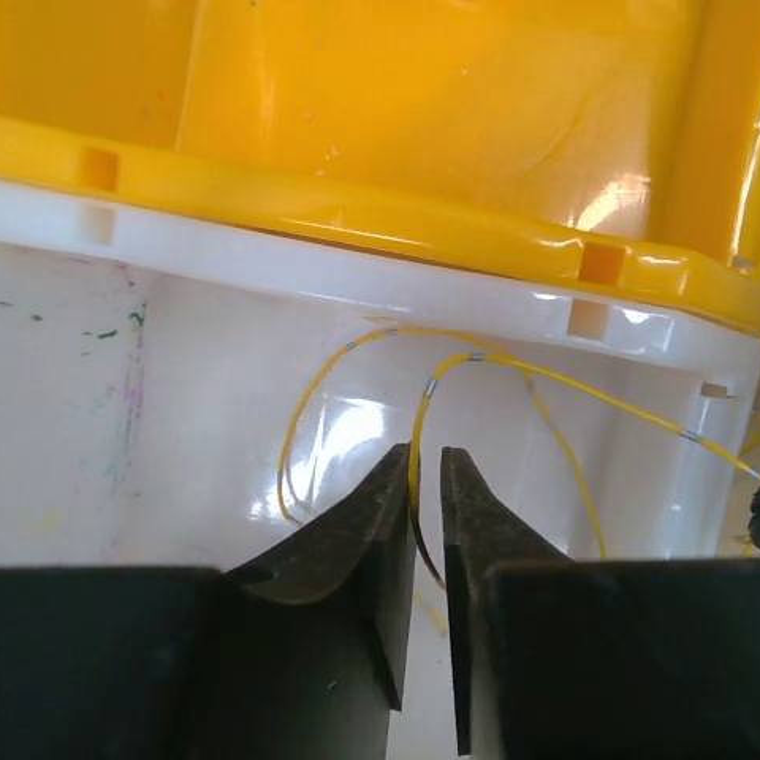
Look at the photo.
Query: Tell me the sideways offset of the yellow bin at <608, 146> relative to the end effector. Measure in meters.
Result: 0.051 meters right.
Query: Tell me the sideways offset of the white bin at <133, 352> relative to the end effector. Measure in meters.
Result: 0.086 meters left.
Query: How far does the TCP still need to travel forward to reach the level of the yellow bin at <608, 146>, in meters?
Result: 0.084 meters.
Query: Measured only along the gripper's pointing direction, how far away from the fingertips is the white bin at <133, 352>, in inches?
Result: 1.5 inches.
